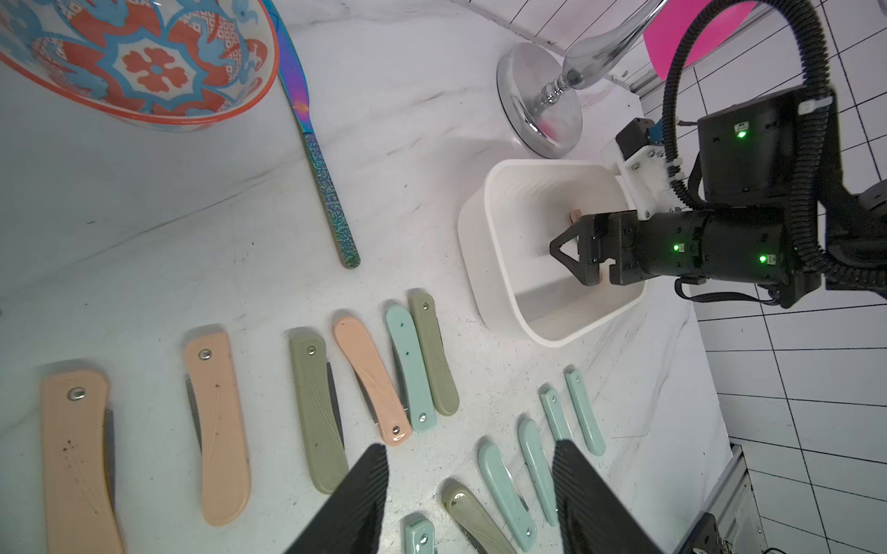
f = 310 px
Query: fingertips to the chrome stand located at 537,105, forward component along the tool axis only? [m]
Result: Still 0.40 m.
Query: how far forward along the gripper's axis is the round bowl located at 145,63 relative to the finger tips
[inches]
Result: Roughly 6 in ahead of the tips.
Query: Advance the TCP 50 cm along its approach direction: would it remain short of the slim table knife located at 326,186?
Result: nope
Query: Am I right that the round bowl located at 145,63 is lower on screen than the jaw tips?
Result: Nope.
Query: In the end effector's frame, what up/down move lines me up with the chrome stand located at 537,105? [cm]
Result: In the gripper's frame, the vertical correction needed to align with the chrome stand located at 537,105 is 9 cm up.
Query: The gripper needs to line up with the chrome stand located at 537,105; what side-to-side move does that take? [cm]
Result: 10 cm to the right.
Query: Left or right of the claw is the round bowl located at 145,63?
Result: The round bowl located at 145,63? left.
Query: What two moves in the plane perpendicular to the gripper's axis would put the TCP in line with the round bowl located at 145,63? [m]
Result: The in-plane displacement from the gripper axis to the round bowl located at 145,63 amounts to 0.19 m to the left and 0.11 m up.
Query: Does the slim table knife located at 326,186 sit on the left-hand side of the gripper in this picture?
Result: yep
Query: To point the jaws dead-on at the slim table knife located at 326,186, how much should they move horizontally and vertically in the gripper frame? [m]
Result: You'd move 0.10 m to the left and 0.04 m up.
